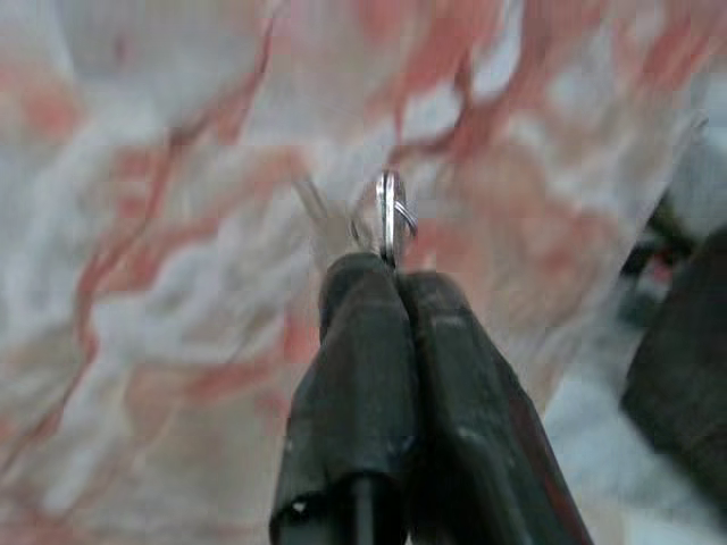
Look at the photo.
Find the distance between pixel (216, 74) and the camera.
Close to 16.3 centimeters.
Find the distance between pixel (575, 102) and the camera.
Close to 22.3 centimeters.
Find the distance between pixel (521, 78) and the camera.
Close to 20.5 centimeters.
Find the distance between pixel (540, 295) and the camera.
Close to 30.8 centimeters.
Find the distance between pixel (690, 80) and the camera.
Close to 23.9 centimeters.
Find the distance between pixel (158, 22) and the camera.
Close to 14.8 centimeters.
